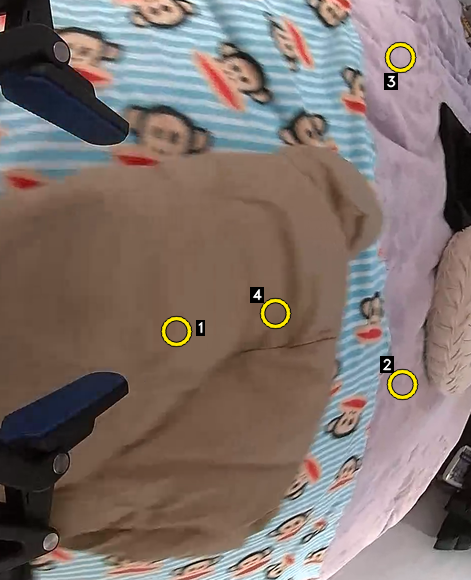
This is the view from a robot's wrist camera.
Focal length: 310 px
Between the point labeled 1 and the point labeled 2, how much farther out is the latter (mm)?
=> 352 mm.
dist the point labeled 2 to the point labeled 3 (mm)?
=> 643 mm.
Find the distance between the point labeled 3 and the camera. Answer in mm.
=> 420 mm.
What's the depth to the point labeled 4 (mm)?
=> 175 mm.
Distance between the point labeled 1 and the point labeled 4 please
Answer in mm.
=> 58 mm.
